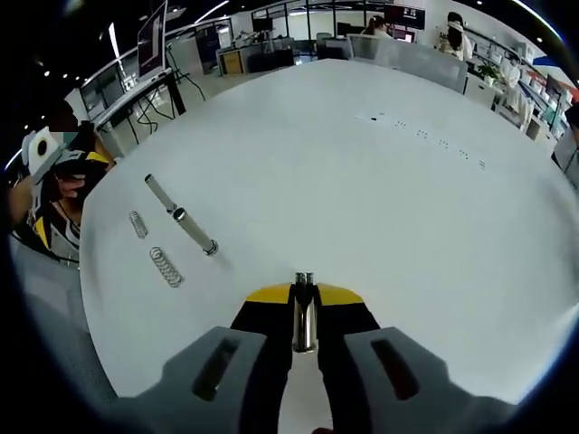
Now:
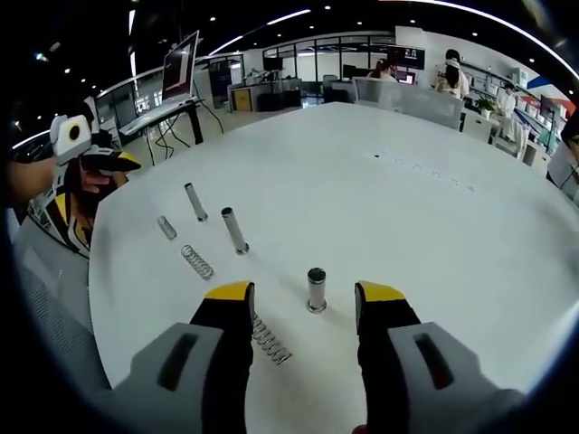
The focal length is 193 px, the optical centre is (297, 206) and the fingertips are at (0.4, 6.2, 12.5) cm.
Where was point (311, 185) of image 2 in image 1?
[296, 156]
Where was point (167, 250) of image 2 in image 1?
[140, 250]
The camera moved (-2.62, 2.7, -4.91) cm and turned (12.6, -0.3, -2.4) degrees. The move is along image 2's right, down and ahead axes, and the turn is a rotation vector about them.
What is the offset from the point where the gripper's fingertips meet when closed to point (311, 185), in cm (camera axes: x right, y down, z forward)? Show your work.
Same point in image 1: (296, 156)
Lens distortion: small
Corrected for the turn = (296, 156) rotated by (-12.6, 0.3, 2.4) degrees = (298, 200)
Disparity in y = 200 - 185 = 15 px
Pixels from centre = 200 - 206 = -6 px
Depth = (focal length · move down - pixels from centre · move ahead) / disparity = (193 · 2.7 - (-6) · (-4.91)) / 15 = (521.1 - 29.46) / 15 = 491.64 / 15 = 32.8 cm
Right of the camera = (x - centre x) · depth / focal length = (311 - 297) · 32.8 / 193 = 2.4 cm
Down from the camera = (y - centre y) · depth / focal length = (185 - 206) · 32.8 / 193 = -3.6 cm
Offset = (right, down, depth) - fingertips = (2.4, -3.6, 32.8) - (0.4, 6.2, 12.5) = (2.0, -9.8, 20.3) cm
Between the fingers? no
